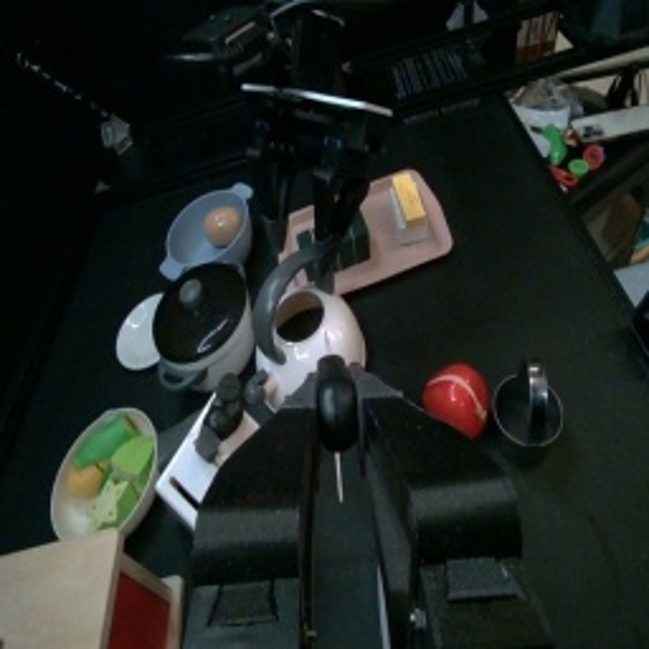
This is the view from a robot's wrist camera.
200 mm: is the point at (269, 574) farther than that from the camera? Write 1 for yes and 0 for no. -> 0
Compared with the point at (51, 612), is the point at (145, 457) farther from the camera? Write 1 for yes and 0 for no. -> 1
Figure out the depth difference between the point at (191, 315) and the closer point at (181, 571)
In millimeters, please. Tell me briefly. -> About 51 mm further away.
distance from camera to the point at (310, 348) in millimeters? Tell me briefly. -> About 326 mm from the camera.
What's the distance between the point at (310, 348) and the point at (269, 574) in millimeters? Answer in a sentence. -> That's roughly 257 mm.
